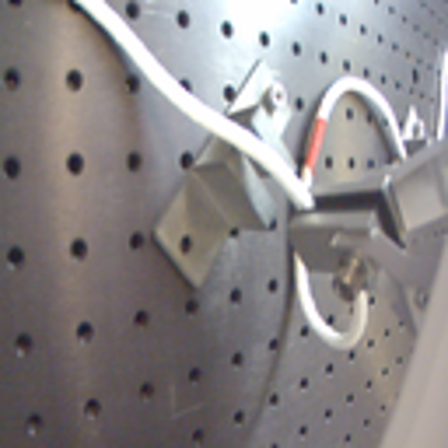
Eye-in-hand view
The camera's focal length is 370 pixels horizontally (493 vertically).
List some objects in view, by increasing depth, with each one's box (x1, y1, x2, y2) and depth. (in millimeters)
gray metal bracket: [154, 63, 294, 287], 151 mm
gray metal bracket: [402, 105, 430, 154], 283 mm

